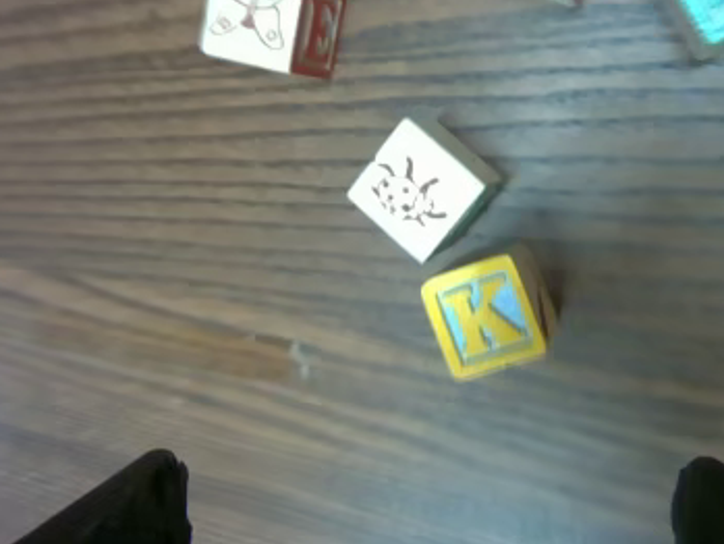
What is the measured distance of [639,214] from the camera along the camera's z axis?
195 mm

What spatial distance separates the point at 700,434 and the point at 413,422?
94mm

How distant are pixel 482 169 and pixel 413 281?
0.048 metres

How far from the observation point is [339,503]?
25.5 centimetres

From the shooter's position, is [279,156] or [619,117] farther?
[279,156]

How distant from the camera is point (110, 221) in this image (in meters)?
0.271

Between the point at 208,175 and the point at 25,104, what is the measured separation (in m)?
0.085

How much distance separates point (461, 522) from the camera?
9.33 inches

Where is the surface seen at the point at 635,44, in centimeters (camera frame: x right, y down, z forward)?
(8.0, -6.7, 18.7)

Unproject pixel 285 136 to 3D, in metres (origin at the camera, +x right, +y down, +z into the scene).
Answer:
(-0.026, -0.047, 0.236)

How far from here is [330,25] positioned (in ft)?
0.703

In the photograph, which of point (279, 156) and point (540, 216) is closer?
point (540, 216)

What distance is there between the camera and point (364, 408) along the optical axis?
24.3 centimetres

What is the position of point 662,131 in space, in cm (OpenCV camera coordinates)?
(8.9, -4.1, 18.8)

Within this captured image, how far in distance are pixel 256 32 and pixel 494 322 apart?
11.0 centimetres

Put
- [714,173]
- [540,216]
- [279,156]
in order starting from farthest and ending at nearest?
1. [279,156]
2. [540,216]
3. [714,173]

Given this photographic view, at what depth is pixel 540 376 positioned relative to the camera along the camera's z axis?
0.216 meters

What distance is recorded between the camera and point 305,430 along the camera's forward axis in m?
0.255

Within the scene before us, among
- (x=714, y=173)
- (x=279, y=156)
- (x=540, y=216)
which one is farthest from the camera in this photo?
(x=279, y=156)

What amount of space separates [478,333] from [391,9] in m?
0.107

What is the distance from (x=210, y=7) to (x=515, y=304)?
12.6cm

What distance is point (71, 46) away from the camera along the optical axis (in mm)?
263
